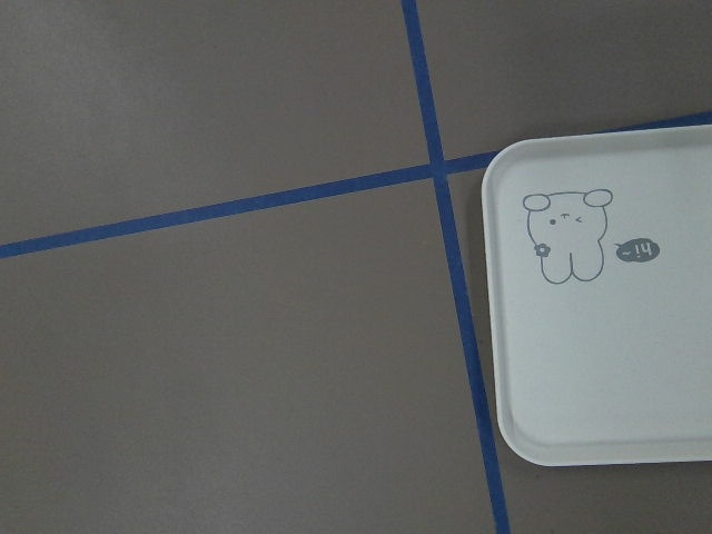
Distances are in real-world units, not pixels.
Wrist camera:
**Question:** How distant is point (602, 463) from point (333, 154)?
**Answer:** ~0.282 m

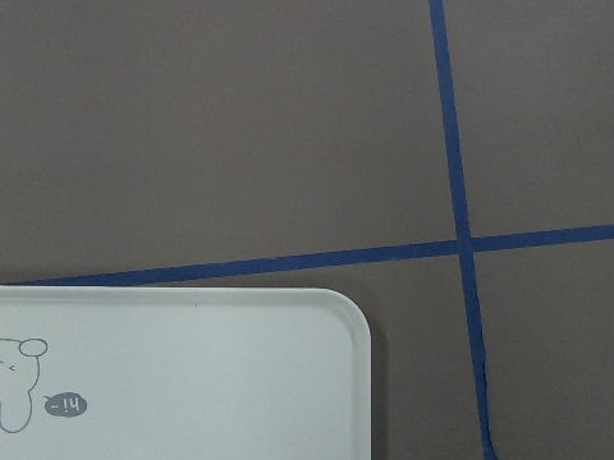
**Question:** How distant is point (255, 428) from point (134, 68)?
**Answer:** ~0.265 m

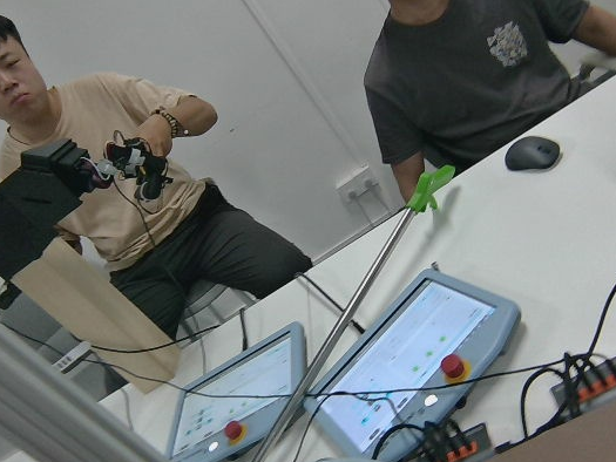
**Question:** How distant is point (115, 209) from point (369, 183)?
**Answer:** ~1.208 m

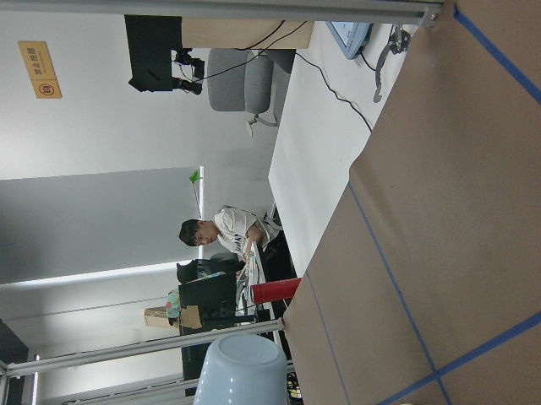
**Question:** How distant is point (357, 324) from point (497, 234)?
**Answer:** ~0.458 m

